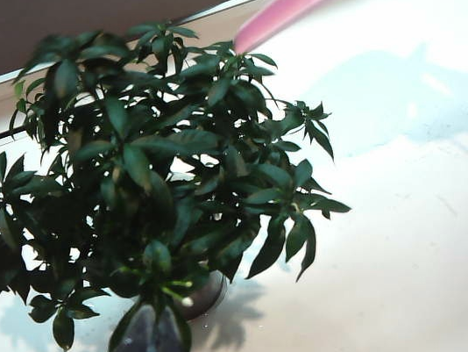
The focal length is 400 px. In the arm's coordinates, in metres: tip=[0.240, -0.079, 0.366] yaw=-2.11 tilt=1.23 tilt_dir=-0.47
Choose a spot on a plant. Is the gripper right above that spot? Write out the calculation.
Plant: pixel (144, 173)
Going straight down, the gripper lands: below the picture
Error right in the picture ≈ -0.017 m
Error up in the picture ≈ 0.070 m
Picture right, in the arm's axes = (cos(yaw), sin(yaw)) = (cos(-2.11), sin(-2.11)) = (-0.513, -0.858)
Picture up, in the arm's axes = (-sin(yaw), cos(yaw)) = (0.858, -0.513)
Move = error right * picture right + error up * picture up = -0.017 * (-0.513, -0.858) + 0.070 * (0.858, -0.513) = (0.069, -0.021) m
New position = tip + move = (0.240, -0.079) + (0.069, -0.021) = (0.309, -0.100) m
Distance to move = sqrt(0.069^2 + (-0.021)^2) = 0.072 m
Lined up (within 0.02 m)? 0.072 >= 0.02, so no
